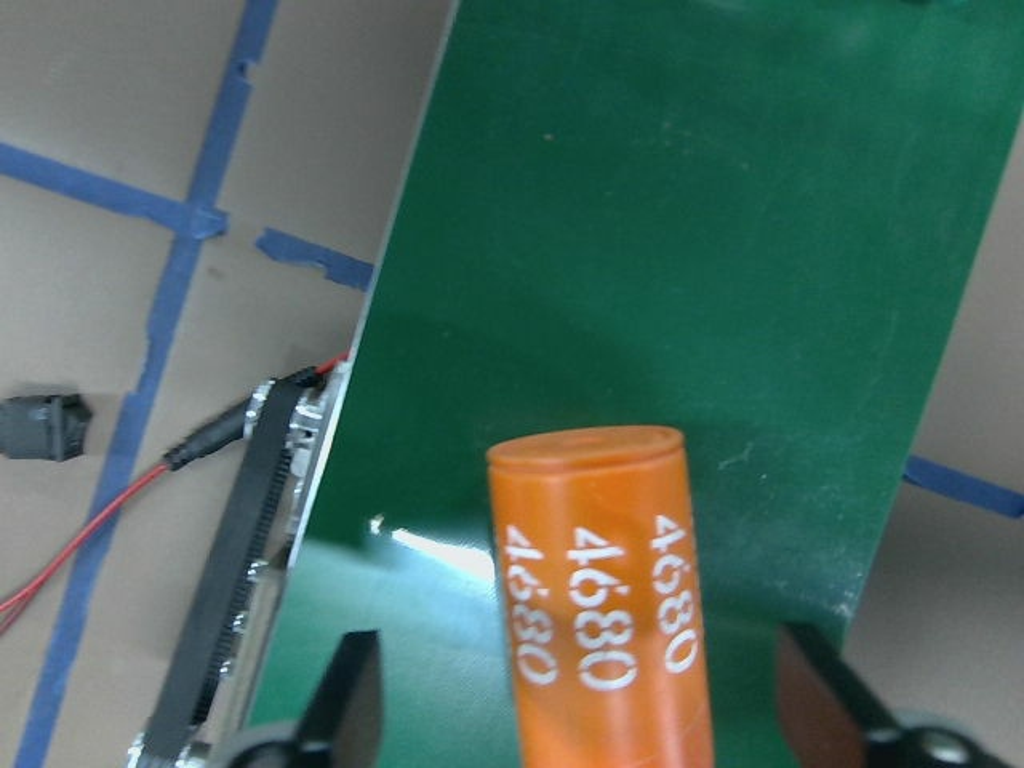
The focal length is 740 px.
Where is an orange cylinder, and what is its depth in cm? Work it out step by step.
Position in the image: (602, 608)
Opposite edges: (504, 612), (699, 592)
Span in pixels = sqrt((699 - 504)^2 + (612 - 592)^2) = 196 px
Real span ≈ 4.3 cm
Depth = focal length * real span / span in pixels = 740 * 4.3 / 196 = 16.2 cm
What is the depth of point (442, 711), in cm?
19.0
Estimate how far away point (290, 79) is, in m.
0.27
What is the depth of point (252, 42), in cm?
26.3
